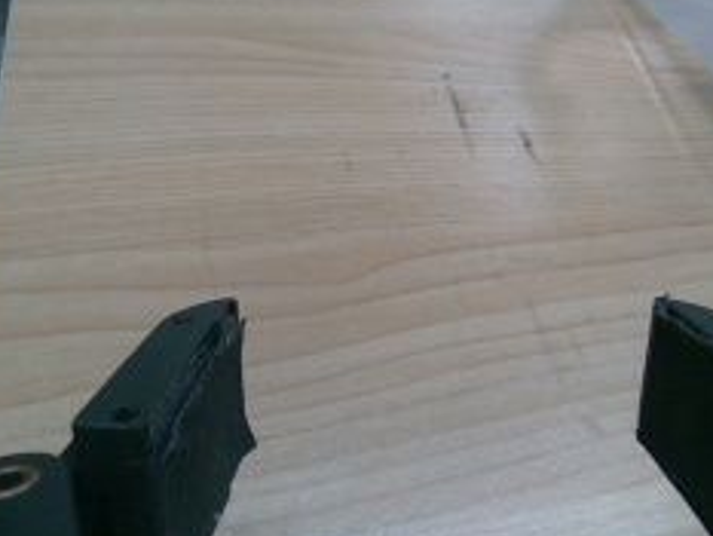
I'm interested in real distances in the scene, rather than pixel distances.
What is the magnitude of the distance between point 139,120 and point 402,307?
10.5cm

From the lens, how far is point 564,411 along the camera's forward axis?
164mm

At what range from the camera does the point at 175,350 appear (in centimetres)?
8.4

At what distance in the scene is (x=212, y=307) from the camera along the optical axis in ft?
0.32

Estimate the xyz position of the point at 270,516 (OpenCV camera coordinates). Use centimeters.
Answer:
(-1.9, 5.4, 14.2)

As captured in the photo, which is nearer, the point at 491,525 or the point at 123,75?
the point at 491,525

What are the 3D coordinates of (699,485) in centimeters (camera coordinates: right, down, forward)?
(4.6, 2.9, 8.7)

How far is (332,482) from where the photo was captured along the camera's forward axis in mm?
148

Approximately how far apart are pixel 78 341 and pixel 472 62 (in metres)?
0.17

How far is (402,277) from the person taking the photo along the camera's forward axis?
0.19m

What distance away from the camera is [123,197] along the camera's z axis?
0.19 metres

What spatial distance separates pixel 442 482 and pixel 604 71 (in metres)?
0.18

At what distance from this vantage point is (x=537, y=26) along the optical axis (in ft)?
0.89

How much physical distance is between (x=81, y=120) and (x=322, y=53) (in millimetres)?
87

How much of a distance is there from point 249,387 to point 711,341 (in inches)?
4.18

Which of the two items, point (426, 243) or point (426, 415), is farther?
point (426, 243)

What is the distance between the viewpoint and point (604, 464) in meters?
0.16

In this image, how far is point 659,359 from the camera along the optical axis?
0.10m

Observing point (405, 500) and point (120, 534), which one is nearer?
point (120, 534)

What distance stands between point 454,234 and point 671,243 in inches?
2.74

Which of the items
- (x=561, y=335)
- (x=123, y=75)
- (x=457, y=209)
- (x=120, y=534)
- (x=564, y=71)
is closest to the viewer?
(x=120, y=534)

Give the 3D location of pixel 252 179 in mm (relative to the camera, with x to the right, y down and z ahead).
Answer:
(-31, -26, 203)

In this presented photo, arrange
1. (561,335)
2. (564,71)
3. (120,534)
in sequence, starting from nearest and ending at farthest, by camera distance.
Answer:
(120,534), (561,335), (564,71)
